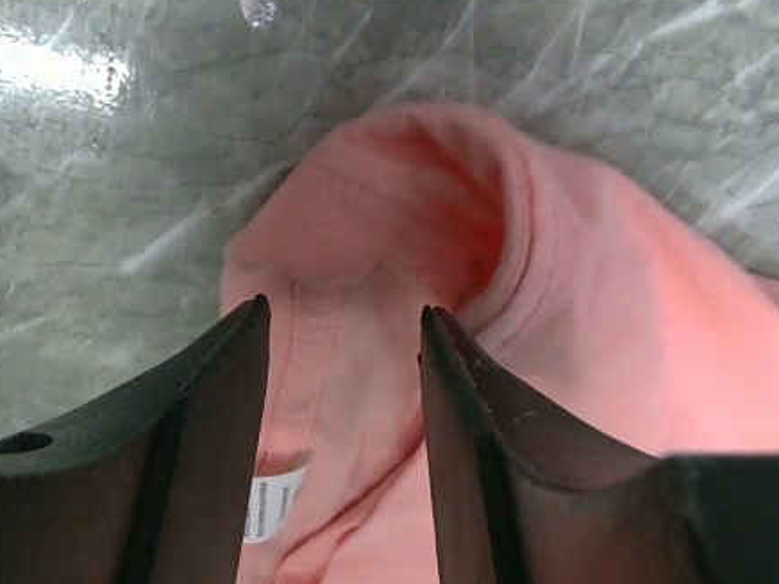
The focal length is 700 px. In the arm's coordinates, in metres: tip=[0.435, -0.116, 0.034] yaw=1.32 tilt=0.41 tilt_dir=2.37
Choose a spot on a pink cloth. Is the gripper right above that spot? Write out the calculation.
Pink cloth: pixel (597, 295)
Spot straight below the gripper: (327, 264)
Offset right in the image ≈ 0.066 m
Offset up in the image ≈ -0.010 m
Image right, in the arm's axes = (cos(yaw), sin(yaw)) = (cos(1.32), sin(1.32)) = (0.248, 0.969)
Image up, in the arm's axes = (-sin(yaw), cos(yaw)) = (-0.969, 0.248)
Move = offset right × image right + offset up × image up = 0.066 × (0.248, 0.969) + (-0.010) × (-0.969, 0.248) = (0.026, 0.061) m
Goal = tip + move = (0.435, -0.116) + (0.026, 0.061) = (0.461, -0.055) m
Length of the move = √(0.026² + 0.061²) = 0.066 m
Lined up (within 0.02 m)? 0.066 ≥ 0.02, so no
